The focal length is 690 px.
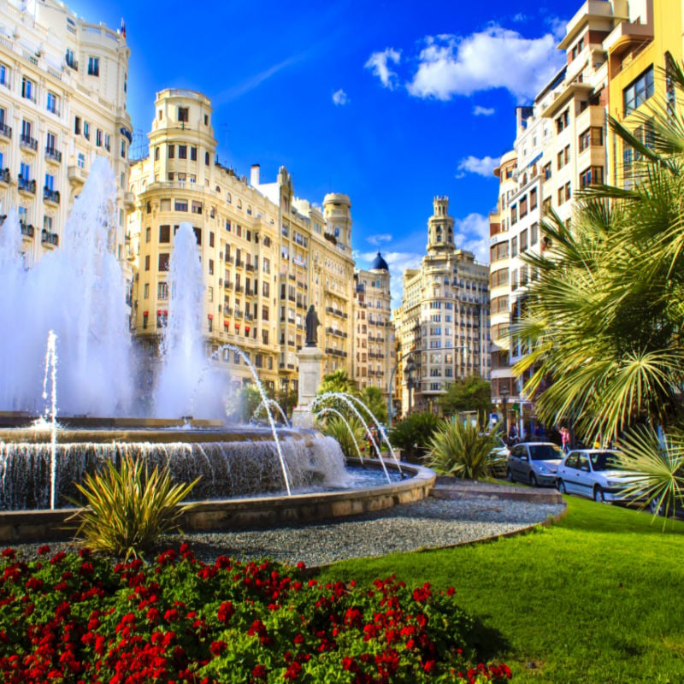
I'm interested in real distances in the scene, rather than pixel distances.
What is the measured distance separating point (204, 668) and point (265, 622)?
82 centimetres

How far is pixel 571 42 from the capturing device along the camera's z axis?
140 feet

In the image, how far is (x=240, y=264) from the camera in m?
65.7

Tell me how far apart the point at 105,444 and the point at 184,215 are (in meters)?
49.7

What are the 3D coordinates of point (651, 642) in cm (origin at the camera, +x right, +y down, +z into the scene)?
(242, 234, 536)

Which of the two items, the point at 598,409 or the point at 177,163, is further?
the point at 177,163

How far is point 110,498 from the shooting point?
7.90 m

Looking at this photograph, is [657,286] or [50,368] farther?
[50,368]

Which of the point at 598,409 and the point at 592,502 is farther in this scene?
the point at 592,502

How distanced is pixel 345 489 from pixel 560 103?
34865 millimetres

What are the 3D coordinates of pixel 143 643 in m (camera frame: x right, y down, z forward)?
(-1.22, 1.85, 4.23)

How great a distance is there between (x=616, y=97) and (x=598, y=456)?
19071mm

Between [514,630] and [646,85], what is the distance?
1089 inches

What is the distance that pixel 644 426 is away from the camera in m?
9.09

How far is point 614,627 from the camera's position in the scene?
5672 mm

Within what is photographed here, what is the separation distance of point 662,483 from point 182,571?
546cm

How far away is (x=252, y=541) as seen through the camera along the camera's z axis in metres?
8.87

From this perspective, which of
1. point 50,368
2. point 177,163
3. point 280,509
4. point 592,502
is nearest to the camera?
point 280,509

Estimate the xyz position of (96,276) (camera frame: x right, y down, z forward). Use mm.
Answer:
(-12110, -3222, 33875)

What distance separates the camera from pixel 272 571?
5.91 meters

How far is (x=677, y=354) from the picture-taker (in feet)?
28.4

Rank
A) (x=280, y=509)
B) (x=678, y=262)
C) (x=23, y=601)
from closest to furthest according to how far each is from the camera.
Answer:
(x=23, y=601)
(x=678, y=262)
(x=280, y=509)

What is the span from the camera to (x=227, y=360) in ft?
204
